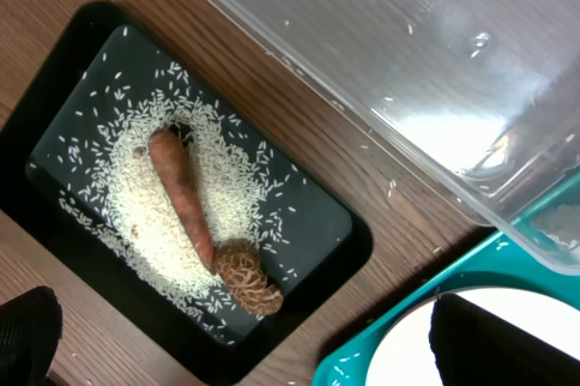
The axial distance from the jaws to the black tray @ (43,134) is 24.2 centimeters.
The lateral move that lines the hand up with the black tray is 17.4 centimeters left.
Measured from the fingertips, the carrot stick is 21.3 centimeters away.
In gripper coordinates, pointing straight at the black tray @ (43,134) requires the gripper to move down.
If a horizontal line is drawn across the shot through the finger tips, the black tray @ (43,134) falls above it.
